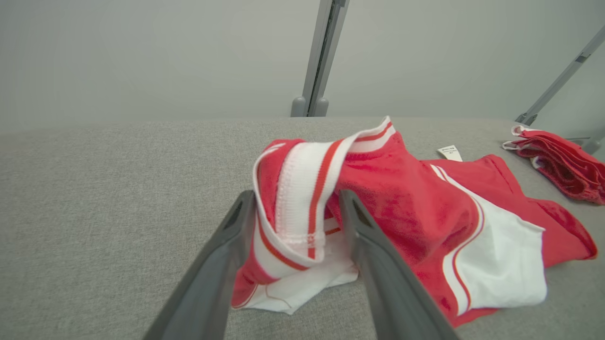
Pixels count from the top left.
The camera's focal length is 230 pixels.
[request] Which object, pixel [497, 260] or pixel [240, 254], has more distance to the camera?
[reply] Pixel [497, 260]
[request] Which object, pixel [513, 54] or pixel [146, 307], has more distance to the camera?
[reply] Pixel [513, 54]
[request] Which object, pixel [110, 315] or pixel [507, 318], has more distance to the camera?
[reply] Pixel [507, 318]
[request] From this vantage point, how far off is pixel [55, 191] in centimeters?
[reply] Around 21.0 cm
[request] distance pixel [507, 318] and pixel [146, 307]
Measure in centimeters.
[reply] Around 28.6 cm
